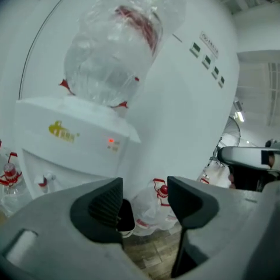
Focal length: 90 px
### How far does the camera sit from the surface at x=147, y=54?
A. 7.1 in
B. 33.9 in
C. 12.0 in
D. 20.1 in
A. 7.1 in

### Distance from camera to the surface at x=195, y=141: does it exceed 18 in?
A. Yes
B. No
A. Yes

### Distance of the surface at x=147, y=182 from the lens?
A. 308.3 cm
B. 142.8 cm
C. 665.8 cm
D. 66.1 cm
D. 66.1 cm

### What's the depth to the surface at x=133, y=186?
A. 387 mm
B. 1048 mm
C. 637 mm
C. 637 mm

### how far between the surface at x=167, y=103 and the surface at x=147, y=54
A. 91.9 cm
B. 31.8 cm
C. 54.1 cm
B. 31.8 cm

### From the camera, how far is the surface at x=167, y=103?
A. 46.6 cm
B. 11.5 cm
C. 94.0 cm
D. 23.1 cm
A. 46.6 cm

